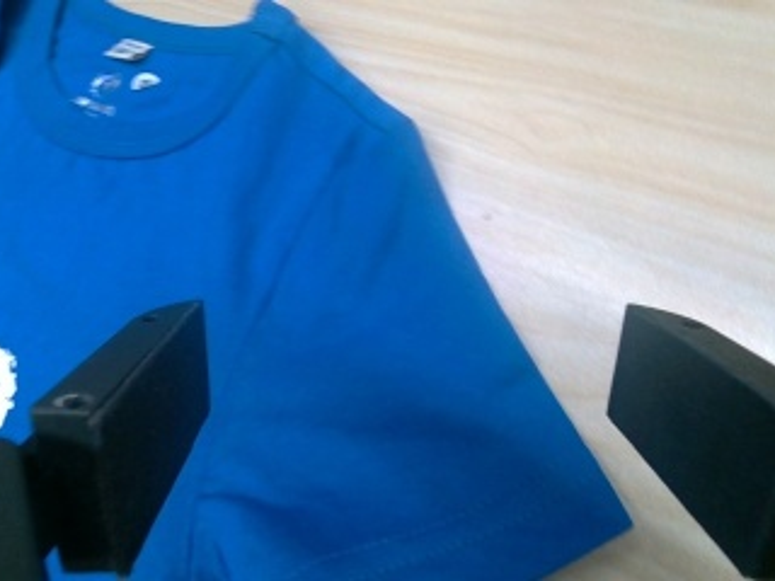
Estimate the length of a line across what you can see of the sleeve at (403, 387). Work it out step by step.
True span ≈ 8.6 cm
Endpoints: (214, 491), (511, 328)
Span in the image = √((511 − 214)² + (491 − 328)²) = 339 px
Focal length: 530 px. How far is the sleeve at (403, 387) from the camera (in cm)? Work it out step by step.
Depth = focal length × true span / span in the image = 530 × 8.6 / 339 = 13.4 cm
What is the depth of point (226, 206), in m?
0.17
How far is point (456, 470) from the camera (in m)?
0.12
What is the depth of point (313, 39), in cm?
18.5
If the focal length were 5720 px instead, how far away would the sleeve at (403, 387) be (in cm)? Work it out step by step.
Depth = focal length × true span / span in the image = 5720 × 8.6 / 339 = 145.1 cm
